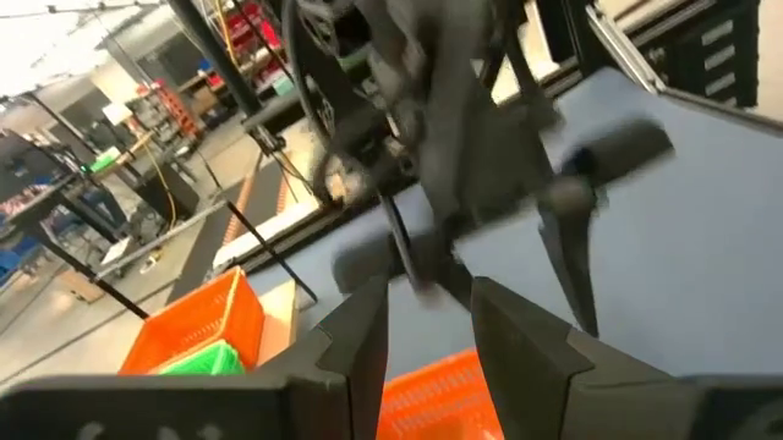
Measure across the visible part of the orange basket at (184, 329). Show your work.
True size ≈ 14.8 cm
Edges: (145, 323), (263, 317)
Size in pixels = sqrt((263 - 145)^2 + (323 - 317)^2) = 118 px
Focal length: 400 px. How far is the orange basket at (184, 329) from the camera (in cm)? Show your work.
Depth = focal length * true size / size in pixels = 400 * 14.8 / 118 = 50.2 cm
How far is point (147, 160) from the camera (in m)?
3.903
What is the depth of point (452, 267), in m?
0.220
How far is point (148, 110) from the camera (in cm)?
411.4
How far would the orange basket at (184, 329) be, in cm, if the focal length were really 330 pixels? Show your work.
Depth = focal length * true size / size in pixels = 330 * 14.8 / 118 = 41.4 cm
